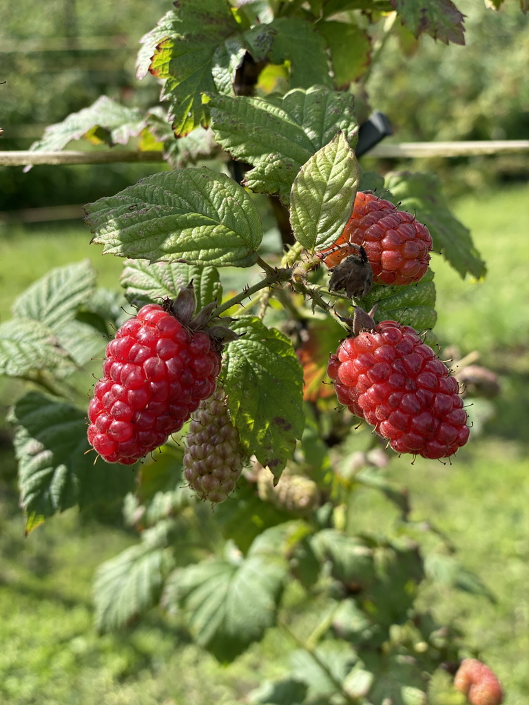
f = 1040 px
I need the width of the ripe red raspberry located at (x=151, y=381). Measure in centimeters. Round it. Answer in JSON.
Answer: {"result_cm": 2}
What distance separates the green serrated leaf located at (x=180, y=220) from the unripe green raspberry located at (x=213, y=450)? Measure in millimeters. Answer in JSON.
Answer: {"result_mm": 53}
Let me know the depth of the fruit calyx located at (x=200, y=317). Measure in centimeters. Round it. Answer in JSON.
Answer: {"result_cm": 22}
